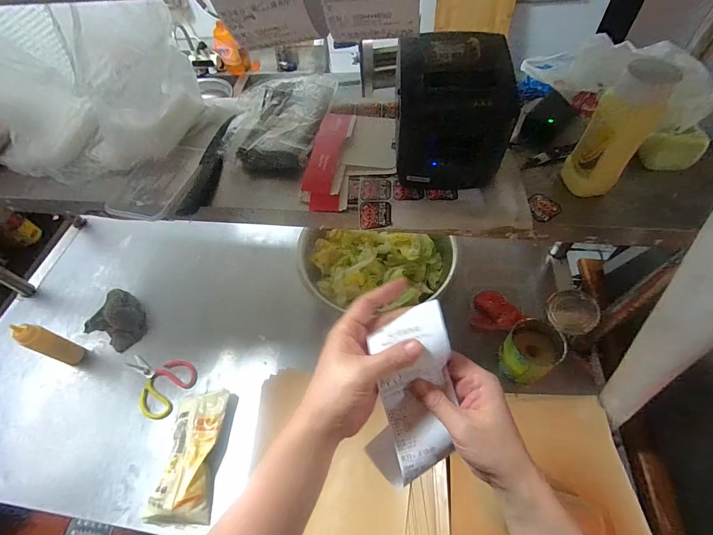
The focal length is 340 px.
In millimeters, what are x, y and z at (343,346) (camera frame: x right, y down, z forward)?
(-13, 79, 341)

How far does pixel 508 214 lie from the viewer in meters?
0.462

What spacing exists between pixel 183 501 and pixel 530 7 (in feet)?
5.763

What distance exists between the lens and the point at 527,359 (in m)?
0.687

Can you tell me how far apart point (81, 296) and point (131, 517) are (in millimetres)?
594

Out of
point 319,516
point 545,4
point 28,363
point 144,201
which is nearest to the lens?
point 144,201

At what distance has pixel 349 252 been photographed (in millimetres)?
883

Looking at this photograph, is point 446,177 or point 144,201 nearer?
point 446,177

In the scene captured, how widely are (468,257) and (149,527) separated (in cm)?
87.0

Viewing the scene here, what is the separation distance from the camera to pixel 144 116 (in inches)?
19.67

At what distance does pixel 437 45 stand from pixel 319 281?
1.798ft

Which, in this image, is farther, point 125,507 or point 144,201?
point 125,507

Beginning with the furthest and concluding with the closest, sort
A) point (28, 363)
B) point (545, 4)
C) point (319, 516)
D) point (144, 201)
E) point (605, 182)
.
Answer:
1. point (545, 4)
2. point (28, 363)
3. point (319, 516)
4. point (144, 201)
5. point (605, 182)

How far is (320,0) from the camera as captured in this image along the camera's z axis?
28.0cm

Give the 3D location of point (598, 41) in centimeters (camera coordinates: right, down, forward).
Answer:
(33.8, -31.5, 48.2)

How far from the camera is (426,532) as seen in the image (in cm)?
60.3

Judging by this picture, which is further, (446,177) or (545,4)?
(545,4)

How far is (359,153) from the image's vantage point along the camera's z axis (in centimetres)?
53.3

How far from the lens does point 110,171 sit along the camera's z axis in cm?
57.9

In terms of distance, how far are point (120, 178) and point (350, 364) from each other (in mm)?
513

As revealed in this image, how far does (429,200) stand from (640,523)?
63.9 centimetres

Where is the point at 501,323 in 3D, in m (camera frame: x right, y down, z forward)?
(0.341, 0.131, 0.813)

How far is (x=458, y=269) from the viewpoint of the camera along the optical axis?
0.849 m
